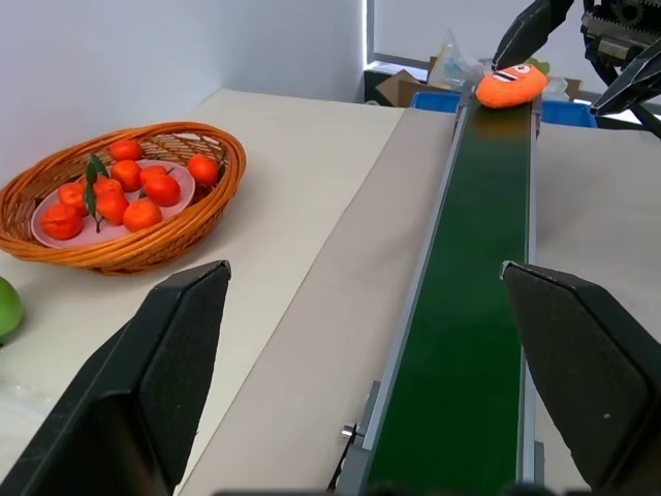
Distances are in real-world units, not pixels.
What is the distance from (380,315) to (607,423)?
1.034 feet

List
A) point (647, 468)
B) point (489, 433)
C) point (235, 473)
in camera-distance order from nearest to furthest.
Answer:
point (647, 468) < point (489, 433) < point (235, 473)

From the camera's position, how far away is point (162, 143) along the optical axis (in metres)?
0.552

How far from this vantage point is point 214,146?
0.520 metres

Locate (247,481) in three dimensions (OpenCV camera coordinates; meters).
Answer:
(-0.057, 0.162, 0.285)

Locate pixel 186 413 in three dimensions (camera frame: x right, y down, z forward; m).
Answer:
(-0.026, 0.030, 0.074)

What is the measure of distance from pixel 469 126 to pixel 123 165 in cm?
42.8

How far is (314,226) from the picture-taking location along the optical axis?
0.481 metres

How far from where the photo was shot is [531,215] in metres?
0.361

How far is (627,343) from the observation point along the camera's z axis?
6.5 cm

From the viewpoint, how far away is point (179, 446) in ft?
0.234

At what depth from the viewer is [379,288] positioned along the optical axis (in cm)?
40.4

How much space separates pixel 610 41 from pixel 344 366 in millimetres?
288

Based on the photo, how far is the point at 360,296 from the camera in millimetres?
400

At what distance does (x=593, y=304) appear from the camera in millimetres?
72

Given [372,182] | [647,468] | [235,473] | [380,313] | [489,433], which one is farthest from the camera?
[372,182]

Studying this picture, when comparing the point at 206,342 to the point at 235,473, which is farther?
the point at 235,473

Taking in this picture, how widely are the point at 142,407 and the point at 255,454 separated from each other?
271mm

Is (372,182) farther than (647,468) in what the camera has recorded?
Yes

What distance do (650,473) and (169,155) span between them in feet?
1.878

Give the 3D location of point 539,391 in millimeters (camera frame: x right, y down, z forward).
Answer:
(47, 31, 90)

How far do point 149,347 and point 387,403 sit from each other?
0.680 feet

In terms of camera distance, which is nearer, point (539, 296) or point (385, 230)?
point (539, 296)
